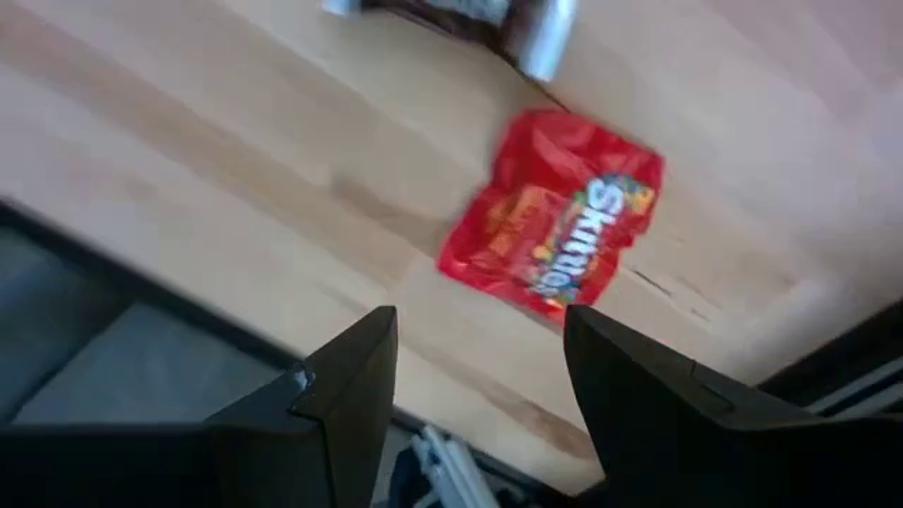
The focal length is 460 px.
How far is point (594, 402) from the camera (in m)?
0.092
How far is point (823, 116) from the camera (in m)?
0.155
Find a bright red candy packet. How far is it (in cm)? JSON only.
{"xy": [559, 212], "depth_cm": 17.7}
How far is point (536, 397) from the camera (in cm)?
24.7
